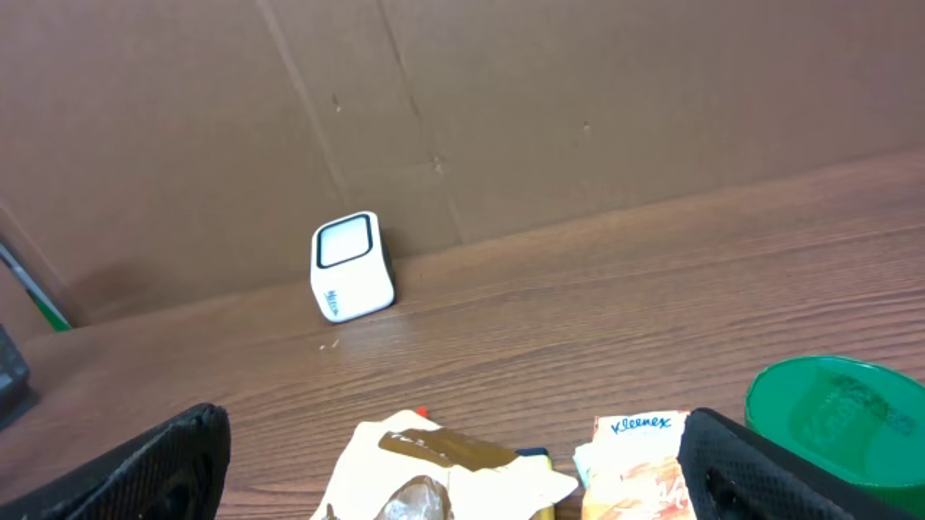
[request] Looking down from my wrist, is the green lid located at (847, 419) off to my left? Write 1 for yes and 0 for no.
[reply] 0
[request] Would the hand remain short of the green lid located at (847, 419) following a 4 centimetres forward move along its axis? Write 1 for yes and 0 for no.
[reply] 1
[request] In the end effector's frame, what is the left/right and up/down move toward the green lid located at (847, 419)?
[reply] The alignment correction needed for the green lid located at (847, 419) in the tool frame is 0.144 metres to the right and 0.055 metres down.
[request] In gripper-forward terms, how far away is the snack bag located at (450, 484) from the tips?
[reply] The snack bag located at (450, 484) is 0.105 metres ahead.
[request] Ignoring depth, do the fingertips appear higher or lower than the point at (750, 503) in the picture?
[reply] In the picture, the fingertips appear higher than the point at (750, 503).
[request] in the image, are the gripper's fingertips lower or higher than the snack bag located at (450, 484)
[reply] In the image, the gripper's fingertips appear higher than the snack bag located at (450, 484).
